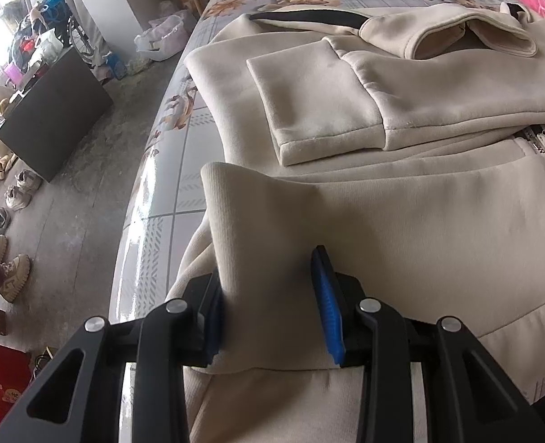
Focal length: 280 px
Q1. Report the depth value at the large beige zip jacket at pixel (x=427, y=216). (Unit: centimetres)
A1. 12.2 centimetres

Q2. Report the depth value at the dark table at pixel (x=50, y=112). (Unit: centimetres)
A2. 88.5 centimetres

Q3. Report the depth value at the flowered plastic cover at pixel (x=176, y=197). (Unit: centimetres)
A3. 17.5 centimetres

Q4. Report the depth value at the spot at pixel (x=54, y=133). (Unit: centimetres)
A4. 94.8 centimetres

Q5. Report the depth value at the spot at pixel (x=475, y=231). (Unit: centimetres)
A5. 11.3 centimetres

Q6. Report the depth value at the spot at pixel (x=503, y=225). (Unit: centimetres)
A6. 10.9 centimetres

